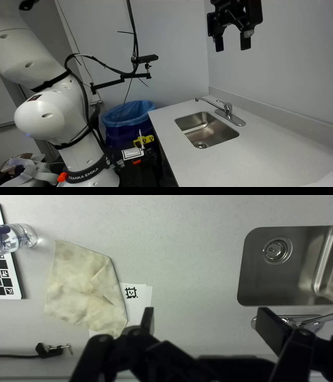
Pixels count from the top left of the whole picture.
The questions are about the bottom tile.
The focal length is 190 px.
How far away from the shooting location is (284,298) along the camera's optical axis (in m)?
0.814

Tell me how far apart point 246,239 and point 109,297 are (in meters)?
0.489

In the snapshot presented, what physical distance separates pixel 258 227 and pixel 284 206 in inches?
3.38

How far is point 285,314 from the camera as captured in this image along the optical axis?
0.675m

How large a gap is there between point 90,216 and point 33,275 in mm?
288

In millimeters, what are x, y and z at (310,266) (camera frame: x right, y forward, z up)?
(583, 776, 91)

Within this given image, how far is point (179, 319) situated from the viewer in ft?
2.281

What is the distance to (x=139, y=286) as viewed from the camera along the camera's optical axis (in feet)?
2.132

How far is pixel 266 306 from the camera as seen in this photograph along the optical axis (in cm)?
69.4

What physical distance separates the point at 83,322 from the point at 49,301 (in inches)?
5.45

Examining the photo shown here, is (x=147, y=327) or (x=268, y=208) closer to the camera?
(x=147, y=327)

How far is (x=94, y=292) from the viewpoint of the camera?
660 mm

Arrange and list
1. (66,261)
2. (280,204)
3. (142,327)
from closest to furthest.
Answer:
1. (142,327)
2. (280,204)
3. (66,261)

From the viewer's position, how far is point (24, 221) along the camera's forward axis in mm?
575

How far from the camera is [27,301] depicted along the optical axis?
2.238 feet

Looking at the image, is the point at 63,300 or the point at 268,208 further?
the point at 63,300

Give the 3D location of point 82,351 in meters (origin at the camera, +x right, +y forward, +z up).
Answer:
(-0.341, 0.763, -0.249)
